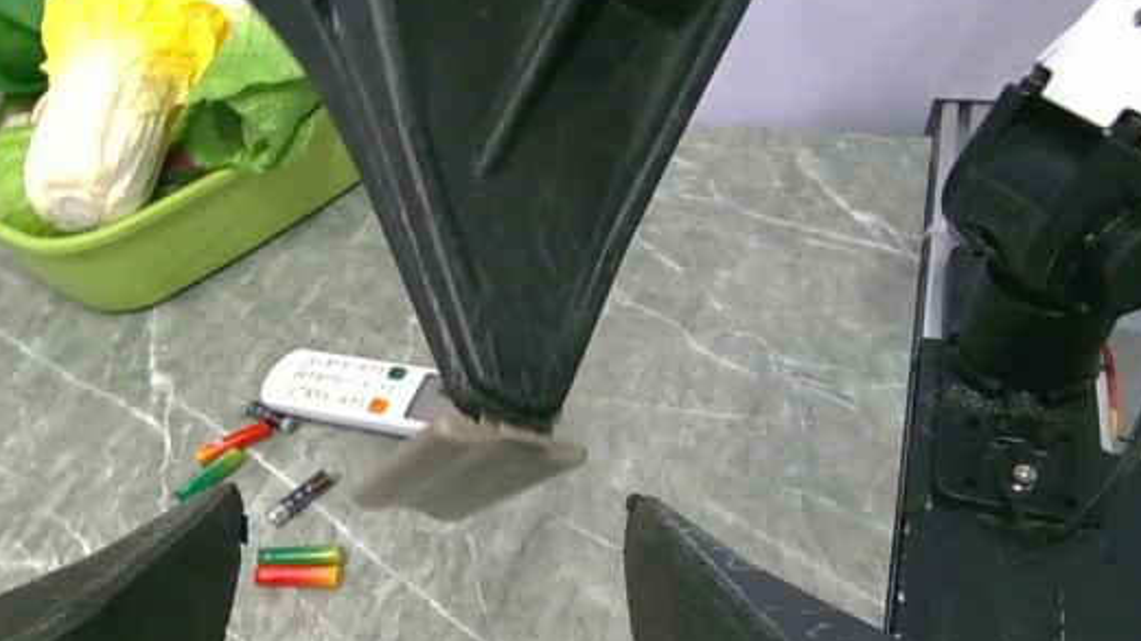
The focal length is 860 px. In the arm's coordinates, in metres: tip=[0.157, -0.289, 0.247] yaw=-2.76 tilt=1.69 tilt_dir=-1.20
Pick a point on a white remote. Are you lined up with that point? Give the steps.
White remote: pixel (320, 386)
Spot straight below the gripper: (431, 514)
Offset right in the image ≈ -0.111 m
Offset up in the image ≈ 0.268 m
Image right, in the arm's axes = (cos(yaw), sin(yaw)) = (cos(-2.76), sin(-2.76)) = (-0.928, -0.372)
Image up, in the arm's axes = (-sin(yaw), cos(yaw)) = (0.372, -0.928)
Move = offset right × image right + offset up × image up = -0.111 × (-0.928, -0.372) + 0.268 × (0.372, -0.928) = (0.203, -0.207) m
Target = tip + move = (0.157, -0.289) + (0.203, -0.207) = (0.360, -0.496) m
Distance to move = √(0.203² + (-0.207)²) = 0.290 m
Lined up (within 0.02 m)? 0.290 ≥ 0.02, so no
